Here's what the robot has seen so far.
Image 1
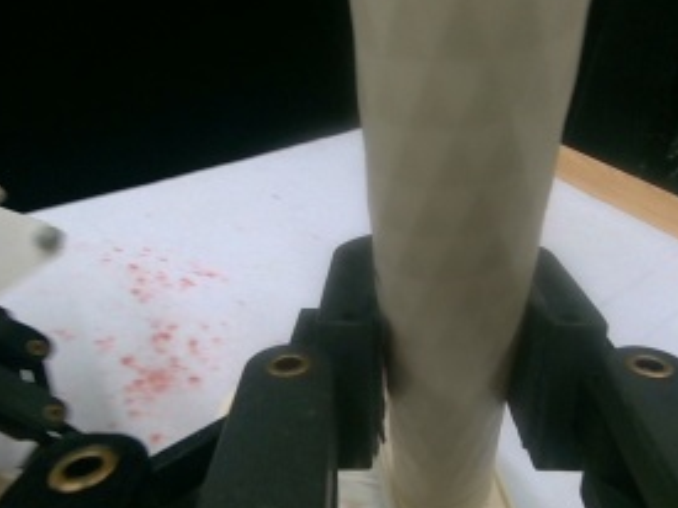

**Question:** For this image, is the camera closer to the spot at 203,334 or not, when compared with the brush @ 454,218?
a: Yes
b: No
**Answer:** b

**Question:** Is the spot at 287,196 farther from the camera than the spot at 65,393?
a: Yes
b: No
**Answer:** a

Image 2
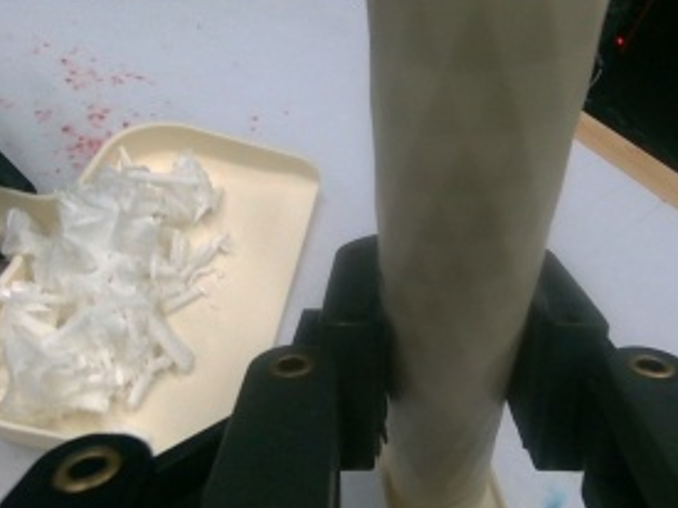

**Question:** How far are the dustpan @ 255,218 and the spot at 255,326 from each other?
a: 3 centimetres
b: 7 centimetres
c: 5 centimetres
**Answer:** b

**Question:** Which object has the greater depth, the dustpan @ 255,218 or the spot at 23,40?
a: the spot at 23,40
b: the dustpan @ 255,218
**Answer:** a

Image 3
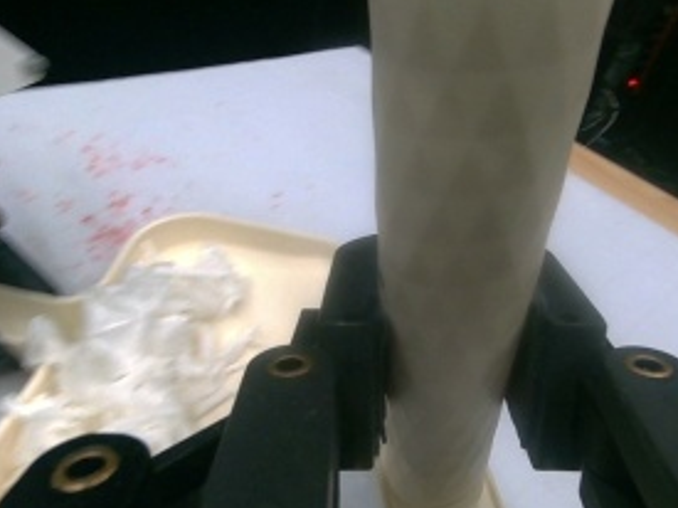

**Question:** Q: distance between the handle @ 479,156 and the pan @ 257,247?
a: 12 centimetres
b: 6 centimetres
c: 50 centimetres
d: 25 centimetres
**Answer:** d

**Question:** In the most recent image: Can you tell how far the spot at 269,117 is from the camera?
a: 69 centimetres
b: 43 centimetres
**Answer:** b

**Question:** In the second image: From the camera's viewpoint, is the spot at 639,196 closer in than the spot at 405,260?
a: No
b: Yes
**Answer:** a

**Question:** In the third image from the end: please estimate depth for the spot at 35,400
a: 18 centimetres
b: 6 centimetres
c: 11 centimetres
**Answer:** a

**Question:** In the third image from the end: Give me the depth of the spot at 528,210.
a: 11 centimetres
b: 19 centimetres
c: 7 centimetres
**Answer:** c

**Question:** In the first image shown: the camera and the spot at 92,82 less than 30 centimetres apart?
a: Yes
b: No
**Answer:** b

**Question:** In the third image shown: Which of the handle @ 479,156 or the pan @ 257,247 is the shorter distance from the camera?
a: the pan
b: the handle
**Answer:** b

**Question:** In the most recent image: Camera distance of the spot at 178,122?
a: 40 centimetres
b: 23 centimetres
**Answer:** a

